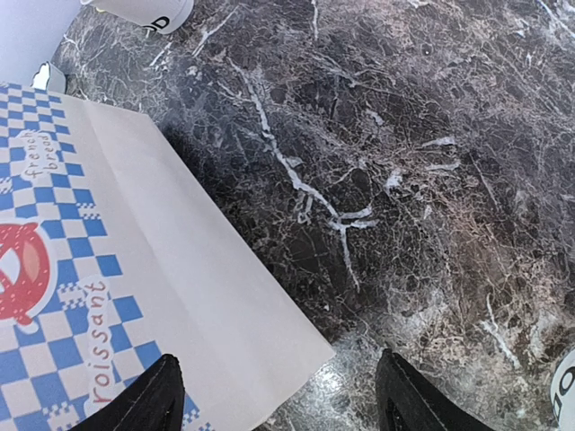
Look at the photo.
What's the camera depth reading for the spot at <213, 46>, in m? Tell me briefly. Maybe 0.271 meters.
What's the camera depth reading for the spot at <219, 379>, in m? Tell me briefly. Maybe 0.137 meters.
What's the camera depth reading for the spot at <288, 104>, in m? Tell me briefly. Maybe 0.231 meters.
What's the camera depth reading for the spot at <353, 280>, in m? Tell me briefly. Maybe 0.204 meters.
